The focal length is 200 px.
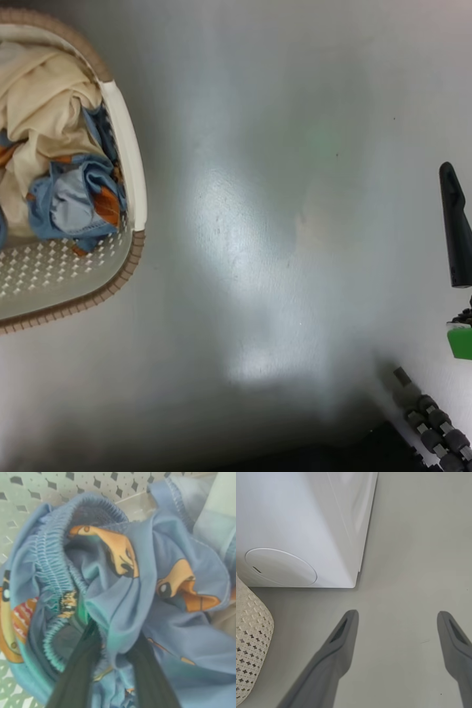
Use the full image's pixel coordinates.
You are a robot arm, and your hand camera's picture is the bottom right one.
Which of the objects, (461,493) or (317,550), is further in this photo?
(461,493)

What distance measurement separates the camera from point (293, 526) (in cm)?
24.4

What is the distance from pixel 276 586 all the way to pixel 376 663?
25.0cm

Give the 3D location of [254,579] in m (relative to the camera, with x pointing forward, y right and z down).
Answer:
(0.378, -0.169, -0.018)

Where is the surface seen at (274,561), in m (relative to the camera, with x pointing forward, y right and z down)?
(0.317, -0.114, -0.042)

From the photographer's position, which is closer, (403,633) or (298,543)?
(298,543)

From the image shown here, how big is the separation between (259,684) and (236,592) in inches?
5.97

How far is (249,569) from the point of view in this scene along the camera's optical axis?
0.35 m

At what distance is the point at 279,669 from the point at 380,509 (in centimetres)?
38.5

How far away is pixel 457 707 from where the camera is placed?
240mm

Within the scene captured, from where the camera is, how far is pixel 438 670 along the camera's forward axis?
267 millimetres

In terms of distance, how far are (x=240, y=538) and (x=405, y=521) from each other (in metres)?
0.31

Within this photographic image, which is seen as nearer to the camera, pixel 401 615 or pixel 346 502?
pixel 346 502

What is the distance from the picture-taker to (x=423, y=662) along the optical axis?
279 millimetres

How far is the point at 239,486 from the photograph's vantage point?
0.21 meters

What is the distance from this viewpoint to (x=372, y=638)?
1.045 feet

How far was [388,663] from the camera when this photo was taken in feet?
0.96
